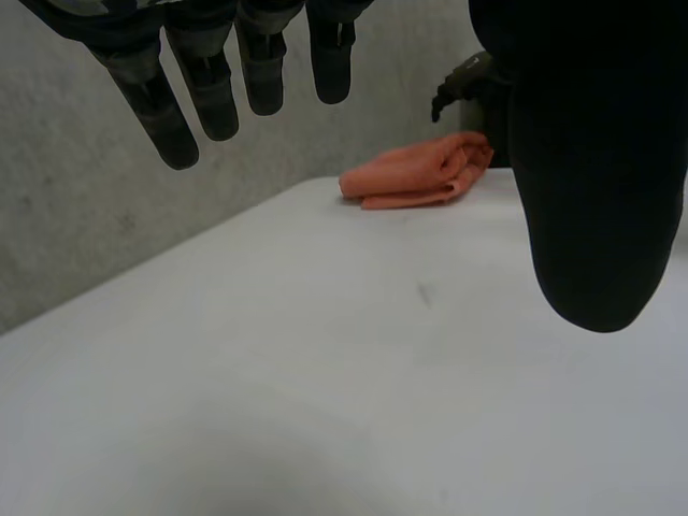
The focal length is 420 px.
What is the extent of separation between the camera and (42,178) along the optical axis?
58.3 cm

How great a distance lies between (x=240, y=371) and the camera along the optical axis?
14.37 inches

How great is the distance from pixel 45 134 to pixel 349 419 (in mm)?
584

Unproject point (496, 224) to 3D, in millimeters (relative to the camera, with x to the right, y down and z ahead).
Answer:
(188, -47, 525)

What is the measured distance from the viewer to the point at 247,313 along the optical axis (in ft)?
1.500

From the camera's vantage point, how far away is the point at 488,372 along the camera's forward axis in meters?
0.302

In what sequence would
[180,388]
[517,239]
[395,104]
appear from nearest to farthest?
[180,388] < [517,239] < [395,104]

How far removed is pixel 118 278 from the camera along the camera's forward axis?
2.160 ft

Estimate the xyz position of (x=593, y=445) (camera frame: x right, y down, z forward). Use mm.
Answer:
(139, 103, 233)

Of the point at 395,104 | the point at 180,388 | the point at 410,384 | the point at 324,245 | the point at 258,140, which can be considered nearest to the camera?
the point at 410,384

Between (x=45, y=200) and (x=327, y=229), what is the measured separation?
399 mm

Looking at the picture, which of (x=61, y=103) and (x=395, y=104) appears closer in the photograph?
(x=61, y=103)

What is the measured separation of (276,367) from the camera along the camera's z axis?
359mm

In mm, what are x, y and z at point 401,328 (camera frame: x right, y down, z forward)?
(50, 59, 373)

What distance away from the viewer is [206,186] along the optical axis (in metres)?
0.791

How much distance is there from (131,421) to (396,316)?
0.237 metres

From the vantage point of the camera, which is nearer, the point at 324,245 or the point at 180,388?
the point at 180,388

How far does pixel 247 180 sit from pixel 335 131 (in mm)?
314

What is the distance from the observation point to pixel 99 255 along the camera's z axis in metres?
0.651

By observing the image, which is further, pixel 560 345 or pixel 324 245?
pixel 324 245

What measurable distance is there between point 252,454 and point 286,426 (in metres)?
0.029

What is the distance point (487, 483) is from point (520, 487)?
0.017 metres

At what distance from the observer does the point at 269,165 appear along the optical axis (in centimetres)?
90.5
